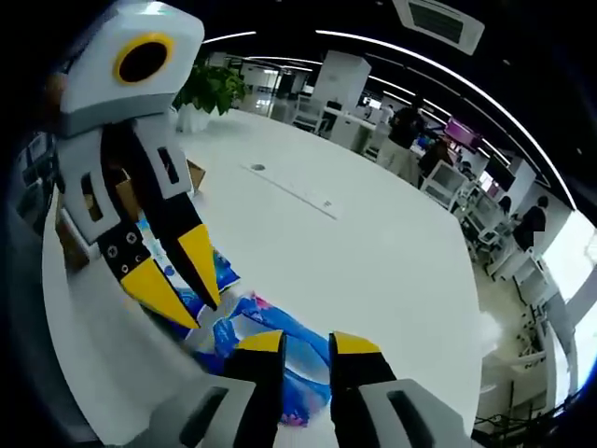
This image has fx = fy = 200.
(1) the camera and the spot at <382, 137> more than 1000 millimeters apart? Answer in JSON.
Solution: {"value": true}
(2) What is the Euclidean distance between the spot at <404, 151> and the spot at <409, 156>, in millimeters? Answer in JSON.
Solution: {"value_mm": 135}
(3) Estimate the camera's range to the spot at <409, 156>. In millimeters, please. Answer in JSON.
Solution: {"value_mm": 2344}
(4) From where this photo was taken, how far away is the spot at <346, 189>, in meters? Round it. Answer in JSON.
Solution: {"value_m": 0.55}
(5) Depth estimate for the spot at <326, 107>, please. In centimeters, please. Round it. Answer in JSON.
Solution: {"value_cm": 282}
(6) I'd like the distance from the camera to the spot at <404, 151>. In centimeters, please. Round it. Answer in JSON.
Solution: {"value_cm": 227}
